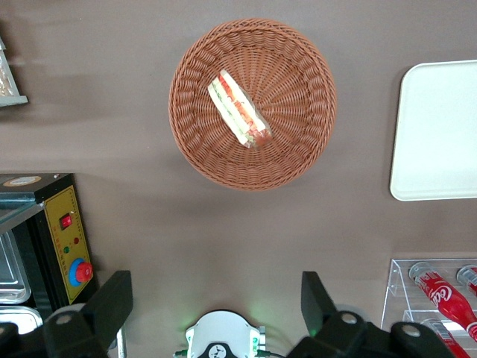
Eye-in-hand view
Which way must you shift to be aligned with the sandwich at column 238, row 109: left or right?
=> right
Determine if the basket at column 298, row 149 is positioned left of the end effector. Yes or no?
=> no
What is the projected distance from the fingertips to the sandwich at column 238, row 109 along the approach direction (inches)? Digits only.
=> 12.7
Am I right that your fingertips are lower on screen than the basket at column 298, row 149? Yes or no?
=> yes
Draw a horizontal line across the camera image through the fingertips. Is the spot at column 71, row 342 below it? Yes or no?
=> yes
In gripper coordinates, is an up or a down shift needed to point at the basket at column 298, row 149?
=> up
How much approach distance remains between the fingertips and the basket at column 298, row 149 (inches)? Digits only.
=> 15.9
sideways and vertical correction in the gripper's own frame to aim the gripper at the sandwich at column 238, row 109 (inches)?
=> right: 0.4; up: 4.7
